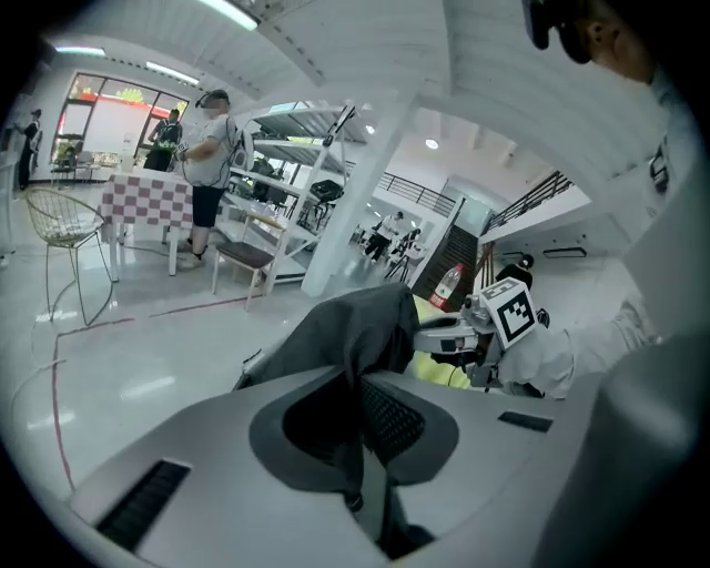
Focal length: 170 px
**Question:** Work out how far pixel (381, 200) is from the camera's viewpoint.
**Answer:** About 7.21 m

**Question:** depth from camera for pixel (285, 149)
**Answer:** About 1.51 m

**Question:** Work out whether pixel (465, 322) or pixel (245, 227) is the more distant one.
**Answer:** Pixel (245, 227)

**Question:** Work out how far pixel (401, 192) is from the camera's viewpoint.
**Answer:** About 6.87 m

